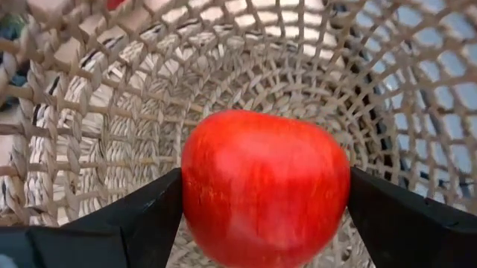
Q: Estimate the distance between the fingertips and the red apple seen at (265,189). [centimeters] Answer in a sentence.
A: I'd put it at 2.9 cm.
